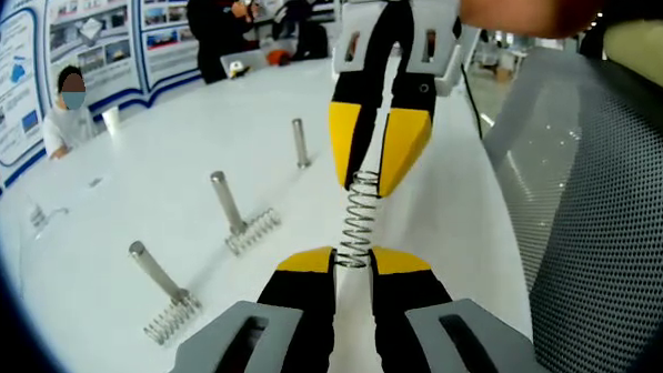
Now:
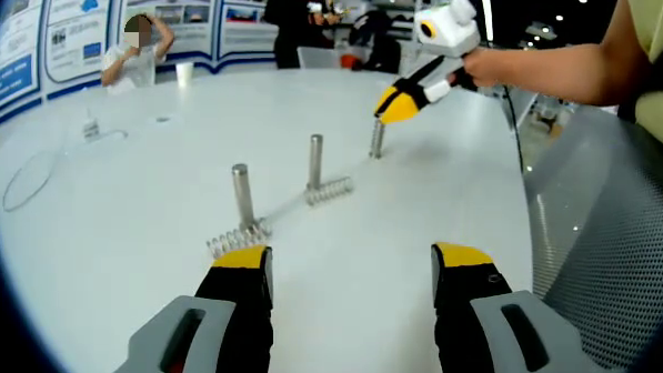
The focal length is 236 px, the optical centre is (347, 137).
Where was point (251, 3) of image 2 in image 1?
[169, 25]
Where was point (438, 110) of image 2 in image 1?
hidden
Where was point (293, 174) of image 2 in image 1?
[216, 217]
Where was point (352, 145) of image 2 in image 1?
[278, 158]
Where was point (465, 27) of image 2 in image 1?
moved
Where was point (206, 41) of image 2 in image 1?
[133, 76]
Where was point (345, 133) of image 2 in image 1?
[271, 144]
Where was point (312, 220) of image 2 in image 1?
[241, 273]
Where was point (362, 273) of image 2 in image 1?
hidden
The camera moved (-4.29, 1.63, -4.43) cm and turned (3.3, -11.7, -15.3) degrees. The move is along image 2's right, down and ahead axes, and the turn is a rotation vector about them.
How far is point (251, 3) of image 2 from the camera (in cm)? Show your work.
Match in image 1: (169, 25)
Lens distortion: too large to triangulate
Depth: about 203.5 cm
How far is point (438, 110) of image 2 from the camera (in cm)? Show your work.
Match in image 1: hidden, so can't triangulate
Depth: about 68.1 cm
